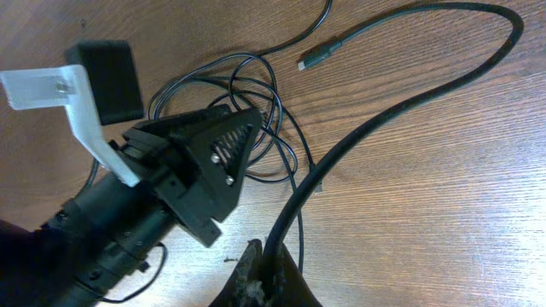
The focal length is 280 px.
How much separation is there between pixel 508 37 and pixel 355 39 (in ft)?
0.326

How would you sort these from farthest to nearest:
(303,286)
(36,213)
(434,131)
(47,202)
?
(36,213)
(47,202)
(434,131)
(303,286)

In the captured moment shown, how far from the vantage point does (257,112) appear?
8.85 inches

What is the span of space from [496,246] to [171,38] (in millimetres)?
369

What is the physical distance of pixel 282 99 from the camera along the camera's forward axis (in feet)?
0.884

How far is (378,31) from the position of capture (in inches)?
8.44

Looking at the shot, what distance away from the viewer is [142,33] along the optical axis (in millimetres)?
326

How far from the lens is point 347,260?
0.959 ft

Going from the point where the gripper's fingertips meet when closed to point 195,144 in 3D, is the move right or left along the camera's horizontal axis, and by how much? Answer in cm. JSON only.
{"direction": "left", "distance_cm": 4.5}

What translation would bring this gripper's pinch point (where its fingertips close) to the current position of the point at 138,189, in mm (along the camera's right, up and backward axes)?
(-80, 12, -74)

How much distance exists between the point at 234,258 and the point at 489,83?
0.334 metres

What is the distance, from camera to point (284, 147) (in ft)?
0.937

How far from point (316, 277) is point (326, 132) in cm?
17.4

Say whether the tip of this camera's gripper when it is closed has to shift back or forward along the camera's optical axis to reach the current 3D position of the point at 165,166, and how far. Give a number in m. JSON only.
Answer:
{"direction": "forward", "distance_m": 0.066}

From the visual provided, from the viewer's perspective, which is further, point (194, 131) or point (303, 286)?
point (194, 131)

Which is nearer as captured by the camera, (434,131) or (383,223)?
(434,131)

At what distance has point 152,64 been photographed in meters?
0.334

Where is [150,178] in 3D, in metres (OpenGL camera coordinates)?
(-0.067, -0.015, -0.155)

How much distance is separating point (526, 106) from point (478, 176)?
0.058m

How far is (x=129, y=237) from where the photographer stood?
16.2 cm

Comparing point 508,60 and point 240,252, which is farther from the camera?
point 240,252

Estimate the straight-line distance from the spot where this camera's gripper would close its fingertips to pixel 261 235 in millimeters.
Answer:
254

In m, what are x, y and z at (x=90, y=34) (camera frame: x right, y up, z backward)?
(-0.244, 0.160, -0.371)

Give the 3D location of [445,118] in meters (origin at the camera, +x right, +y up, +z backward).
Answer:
(0.135, 0.027, -0.211)

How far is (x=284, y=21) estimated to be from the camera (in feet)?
0.805

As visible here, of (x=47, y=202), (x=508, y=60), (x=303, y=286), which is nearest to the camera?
(x=303, y=286)

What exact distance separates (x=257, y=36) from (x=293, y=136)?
102 mm
